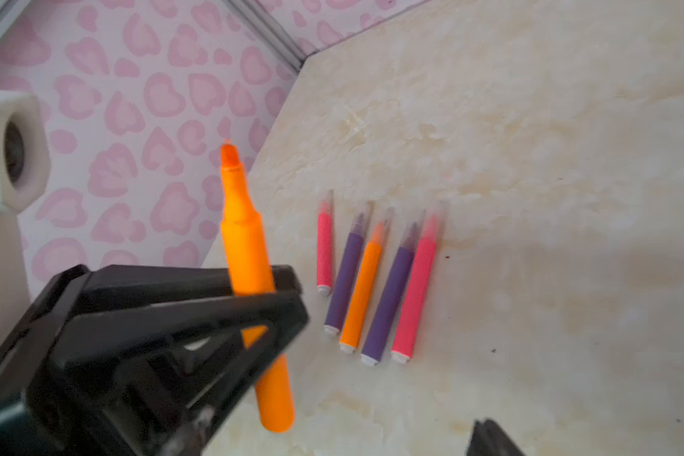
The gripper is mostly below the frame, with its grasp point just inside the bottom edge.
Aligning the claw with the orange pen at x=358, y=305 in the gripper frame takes 2.7 centimetres to the right and 15.0 centimetres down.
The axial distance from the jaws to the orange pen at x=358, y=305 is 23.3 centimetres.
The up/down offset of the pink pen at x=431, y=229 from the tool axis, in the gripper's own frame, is 8.6 centimetres down.
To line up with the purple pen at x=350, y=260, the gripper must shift right.
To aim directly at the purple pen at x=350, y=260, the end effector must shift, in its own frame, down.
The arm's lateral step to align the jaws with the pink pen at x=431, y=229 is 9.0 centimetres to the right.
